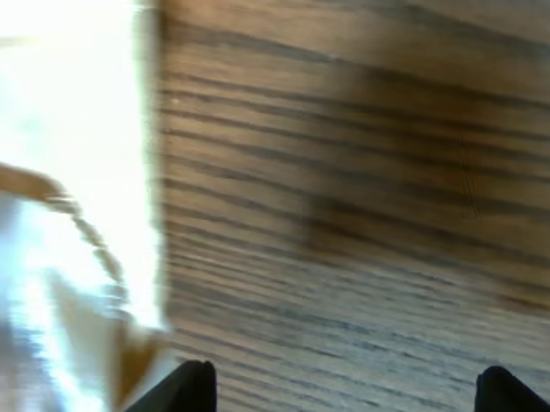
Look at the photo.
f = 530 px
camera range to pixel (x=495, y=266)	10.8 cm
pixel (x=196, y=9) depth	12.0 cm
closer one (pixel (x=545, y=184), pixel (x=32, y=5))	pixel (x=545, y=184)
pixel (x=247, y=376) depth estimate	13.7 cm
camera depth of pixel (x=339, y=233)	11.9 cm
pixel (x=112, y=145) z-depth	13.6 cm
